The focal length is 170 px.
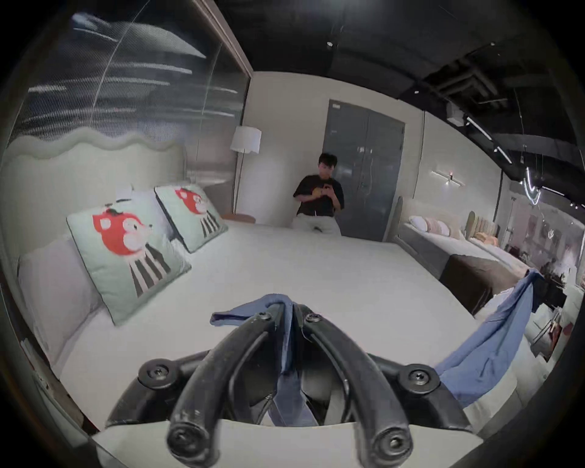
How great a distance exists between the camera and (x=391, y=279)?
830mm

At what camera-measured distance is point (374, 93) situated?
217.5cm

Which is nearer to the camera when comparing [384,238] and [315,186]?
[315,186]

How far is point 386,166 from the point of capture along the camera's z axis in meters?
2.626

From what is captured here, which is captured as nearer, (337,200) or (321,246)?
(321,246)

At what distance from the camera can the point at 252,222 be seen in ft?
5.963

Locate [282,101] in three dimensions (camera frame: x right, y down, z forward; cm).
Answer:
(-17.2, -219.9, 232.7)

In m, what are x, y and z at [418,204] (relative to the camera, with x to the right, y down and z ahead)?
(2.313, -0.535, 2.622)

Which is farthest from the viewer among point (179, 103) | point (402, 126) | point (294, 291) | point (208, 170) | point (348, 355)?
point (402, 126)

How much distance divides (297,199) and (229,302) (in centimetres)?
154.1

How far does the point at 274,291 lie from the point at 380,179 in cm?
287.8

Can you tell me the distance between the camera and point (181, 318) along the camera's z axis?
0.427 metres

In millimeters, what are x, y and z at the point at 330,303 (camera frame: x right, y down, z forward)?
(141, 265, 616)

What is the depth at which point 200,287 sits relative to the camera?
1.921 feet

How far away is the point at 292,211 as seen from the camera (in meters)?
2.923

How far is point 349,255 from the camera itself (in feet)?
3.484

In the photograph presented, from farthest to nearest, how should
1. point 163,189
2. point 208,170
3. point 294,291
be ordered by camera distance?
point 208,170 > point 163,189 > point 294,291

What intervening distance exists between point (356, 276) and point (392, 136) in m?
2.905

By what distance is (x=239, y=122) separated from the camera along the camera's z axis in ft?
7.851

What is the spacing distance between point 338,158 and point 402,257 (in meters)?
2.065

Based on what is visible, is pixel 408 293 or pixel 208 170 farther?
pixel 208 170

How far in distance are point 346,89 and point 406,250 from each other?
9.533 ft

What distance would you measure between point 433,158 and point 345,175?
1968 mm
